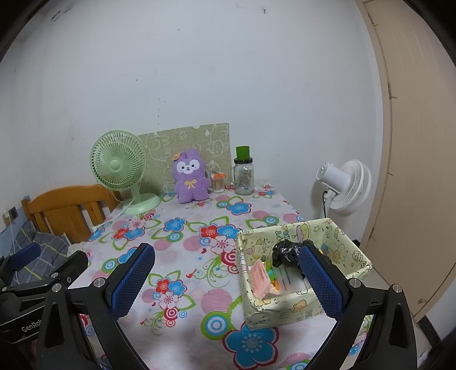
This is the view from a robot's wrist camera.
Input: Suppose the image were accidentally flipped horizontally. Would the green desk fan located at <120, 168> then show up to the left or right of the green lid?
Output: right
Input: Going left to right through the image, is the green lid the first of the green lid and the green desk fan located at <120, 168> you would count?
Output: no
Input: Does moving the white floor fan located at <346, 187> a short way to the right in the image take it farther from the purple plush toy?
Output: yes
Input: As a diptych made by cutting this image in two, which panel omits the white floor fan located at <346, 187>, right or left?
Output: left
